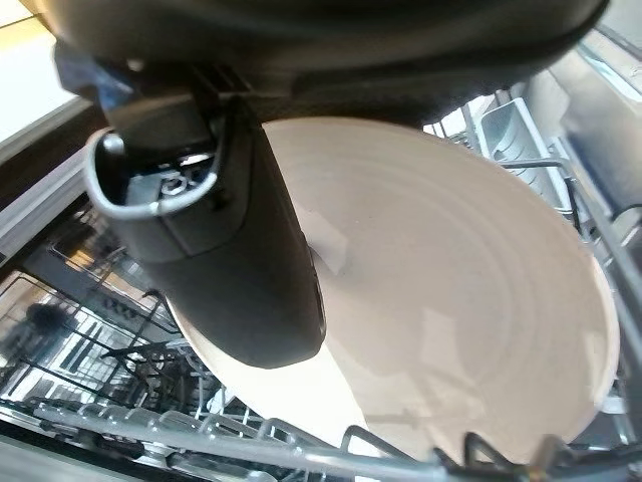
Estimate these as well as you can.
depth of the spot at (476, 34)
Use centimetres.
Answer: 4.8
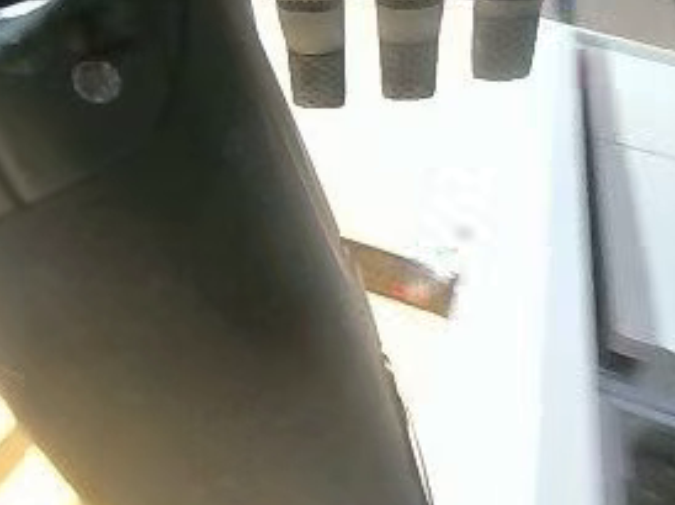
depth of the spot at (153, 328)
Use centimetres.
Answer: 6.5
